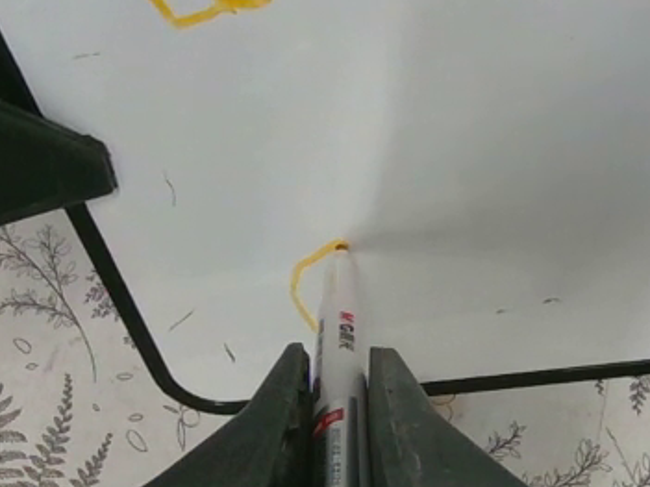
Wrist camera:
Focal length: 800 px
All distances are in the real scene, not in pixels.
pixel column 591, row 447 to pixel column 241, row 482 straight line: 0.192 metres
Distance (pixel column 541, row 397, pixel column 425, row 56): 0.129 metres
pixel column 591, row 447 depth value: 0.247 metres
point-to-point distance pixel column 295, row 419–pixel column 234, row 167: 0.101 metres
farther from camera (pixel column 541, row 397 vs pixel column 447, row 39): pixel column 541, row 397
